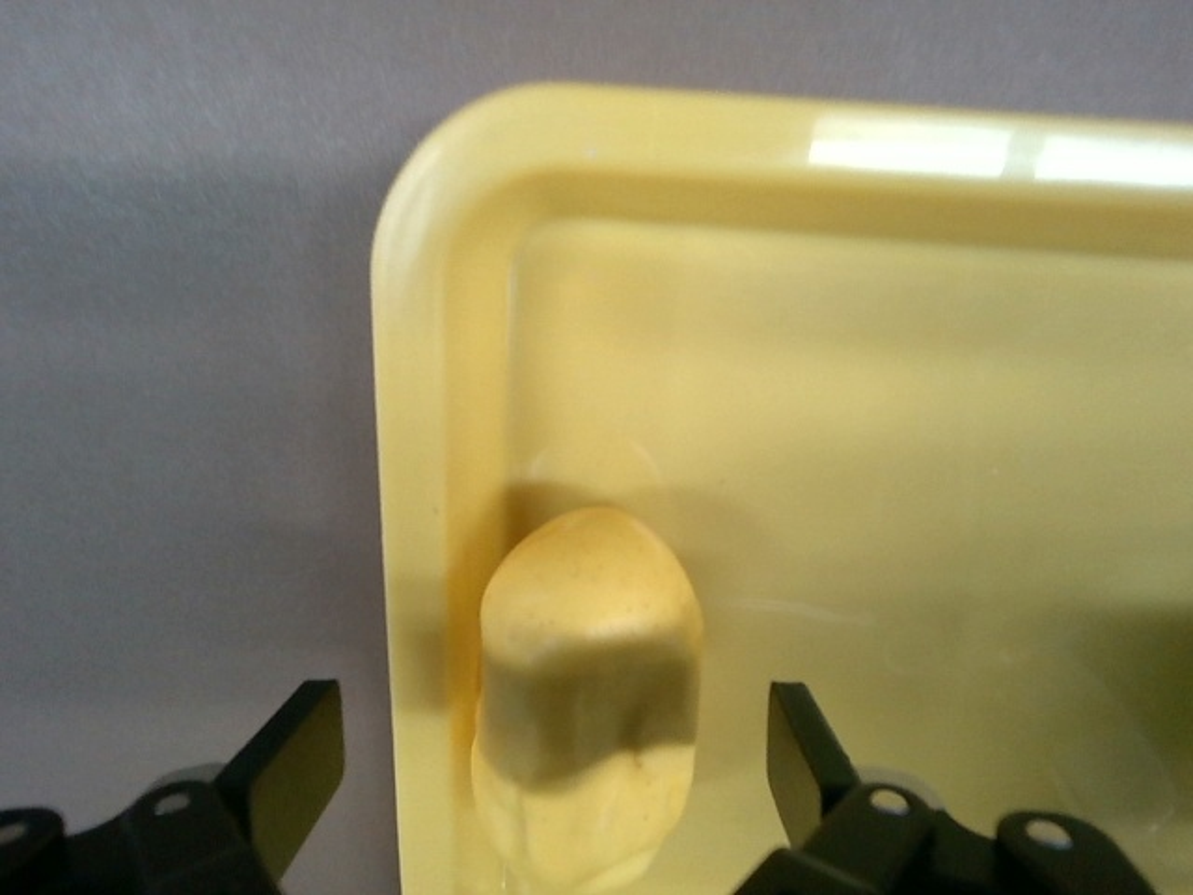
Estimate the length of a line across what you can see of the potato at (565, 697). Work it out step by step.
Actual size ≈ 5.3 cm
Endpoints: (480, 692), (697, 706)
Size in pixels = √((697 - 480)² + (706 - 692)²) = 217 px
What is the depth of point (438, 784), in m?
0.202
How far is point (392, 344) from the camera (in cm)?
15.5
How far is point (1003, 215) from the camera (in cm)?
15.2
